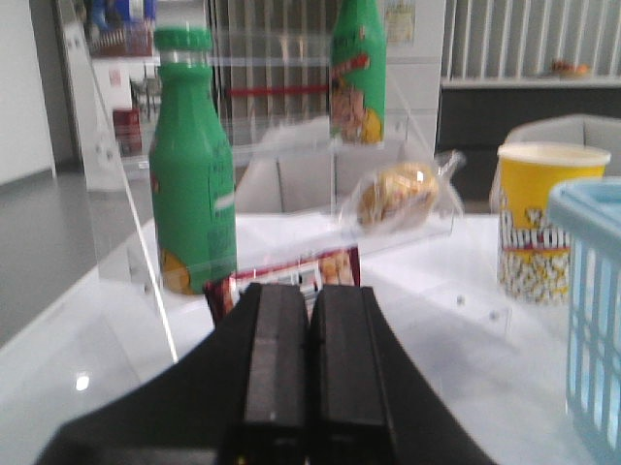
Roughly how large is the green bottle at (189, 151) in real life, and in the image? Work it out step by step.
Actual size: about 20.0 cm
Edges: (180, 28), (201, 292)
Size in the image = sqrt((201 - 180)^2 + (292 - 28)^2) = 265 px
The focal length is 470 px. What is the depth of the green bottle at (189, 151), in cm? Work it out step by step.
Depth = focal length * actual size / size in the image = 470 * 20.0 / 265 = 35.5 cm
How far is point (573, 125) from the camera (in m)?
1.135
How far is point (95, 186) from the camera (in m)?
0.473
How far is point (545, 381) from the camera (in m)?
0.443
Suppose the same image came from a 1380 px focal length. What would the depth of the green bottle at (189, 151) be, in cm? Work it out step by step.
Depth = focal length * actual size / size in the image = 1380 * 20.0 / 265 = 104.2 cm
